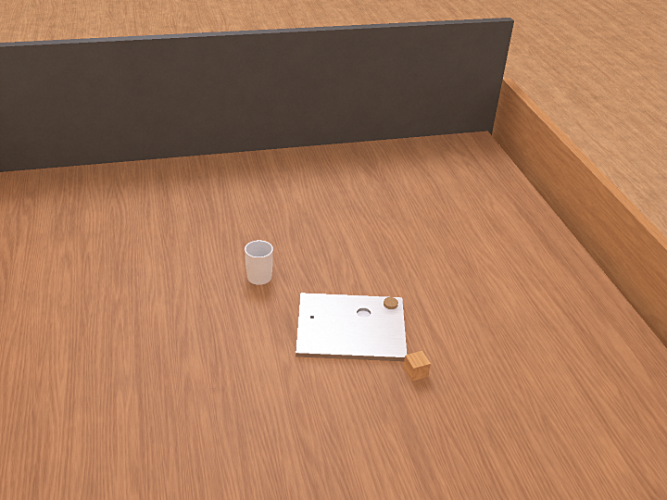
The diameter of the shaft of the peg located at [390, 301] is 2.4 cm.
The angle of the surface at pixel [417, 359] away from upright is 90°.
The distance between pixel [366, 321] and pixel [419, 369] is 13.6 cm.
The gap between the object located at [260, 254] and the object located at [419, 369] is 29.0 cm.
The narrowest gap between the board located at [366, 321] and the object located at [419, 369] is 1.1 cm.
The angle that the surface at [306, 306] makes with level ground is 0°.
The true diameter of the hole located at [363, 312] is 2.4 cm.
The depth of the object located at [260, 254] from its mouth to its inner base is 5.7 cm.
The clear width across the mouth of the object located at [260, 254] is 4.4 cm.
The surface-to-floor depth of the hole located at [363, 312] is 0.6 cm.
